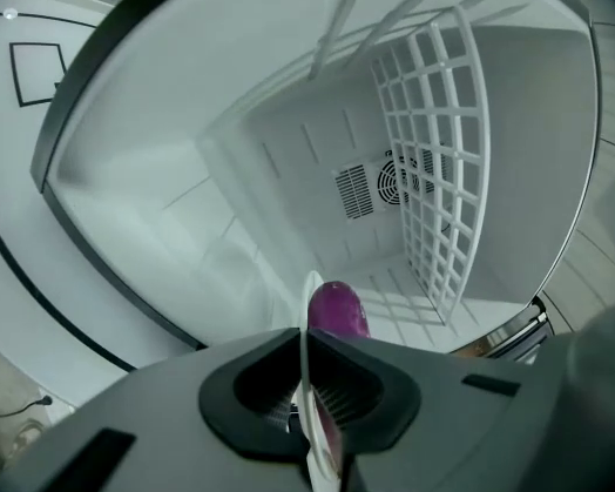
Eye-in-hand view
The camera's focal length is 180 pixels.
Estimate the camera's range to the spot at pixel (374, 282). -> 33.1 cm from the camera.
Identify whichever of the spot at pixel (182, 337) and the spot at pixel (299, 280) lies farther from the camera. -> The farther one is the spot at pixel (299, 280).
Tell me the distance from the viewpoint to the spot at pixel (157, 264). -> I'd say 10.8 cm.
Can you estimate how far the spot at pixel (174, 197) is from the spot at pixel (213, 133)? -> About 10.2 cm.
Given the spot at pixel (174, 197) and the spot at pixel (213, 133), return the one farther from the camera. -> The spot at pixel (213, 133) is deeper.
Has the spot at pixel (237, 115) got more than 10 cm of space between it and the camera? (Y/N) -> Y.
